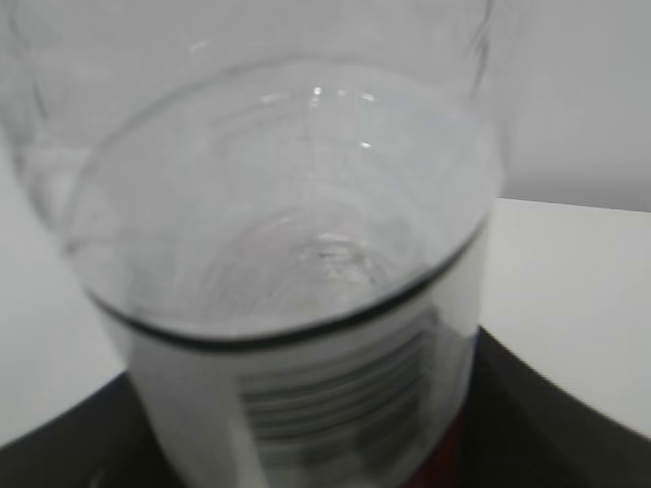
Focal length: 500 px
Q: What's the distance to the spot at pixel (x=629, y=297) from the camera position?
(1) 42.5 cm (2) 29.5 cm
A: 2
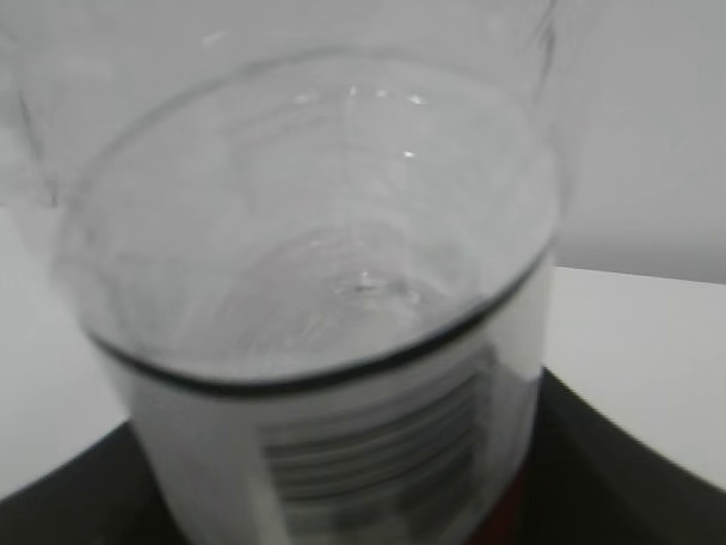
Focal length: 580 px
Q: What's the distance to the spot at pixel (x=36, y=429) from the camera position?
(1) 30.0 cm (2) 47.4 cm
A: 1
